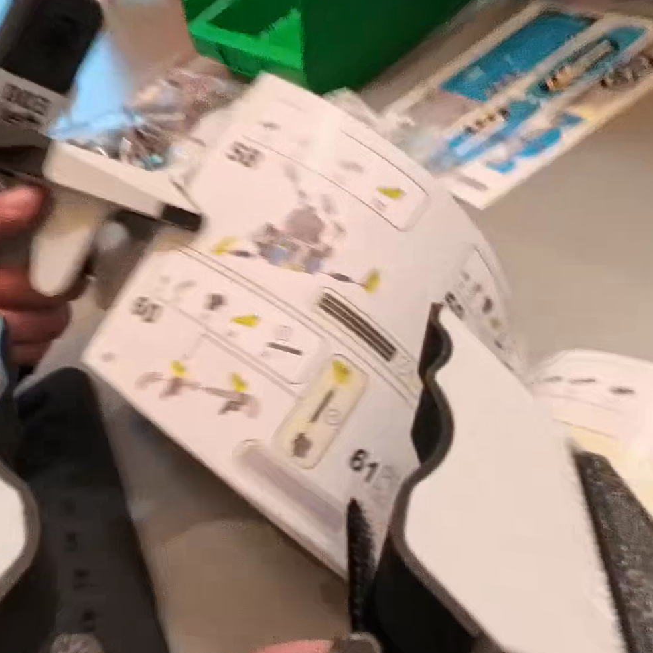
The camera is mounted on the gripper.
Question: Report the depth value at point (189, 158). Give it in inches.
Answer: 15.9 inches.

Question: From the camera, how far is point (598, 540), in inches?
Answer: 3.1 inches.

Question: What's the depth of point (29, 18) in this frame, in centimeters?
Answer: 24.3 centimeters.

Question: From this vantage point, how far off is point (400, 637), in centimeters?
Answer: 7.6 centimeters.

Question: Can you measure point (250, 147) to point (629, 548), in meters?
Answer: 0.165 meters.

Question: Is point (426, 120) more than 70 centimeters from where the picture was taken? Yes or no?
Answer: No.

